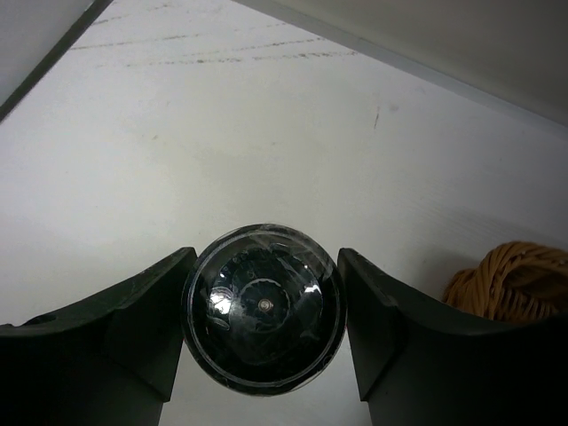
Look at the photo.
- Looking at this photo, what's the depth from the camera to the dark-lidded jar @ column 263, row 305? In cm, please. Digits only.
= 11.7
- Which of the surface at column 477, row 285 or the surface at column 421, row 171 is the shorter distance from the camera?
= surface at column 477, row 285
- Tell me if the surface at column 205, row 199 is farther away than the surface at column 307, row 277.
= Yes.
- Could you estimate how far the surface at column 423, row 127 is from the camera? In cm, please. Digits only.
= 31.6
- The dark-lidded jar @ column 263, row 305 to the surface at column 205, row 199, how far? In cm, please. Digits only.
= 18.1
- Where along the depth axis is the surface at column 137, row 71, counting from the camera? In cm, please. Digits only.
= 32.2
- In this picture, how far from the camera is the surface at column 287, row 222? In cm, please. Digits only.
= 28.0
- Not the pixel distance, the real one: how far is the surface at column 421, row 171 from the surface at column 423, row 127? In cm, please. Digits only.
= 4.6
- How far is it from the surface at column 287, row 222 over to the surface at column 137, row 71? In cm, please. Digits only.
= 20.3
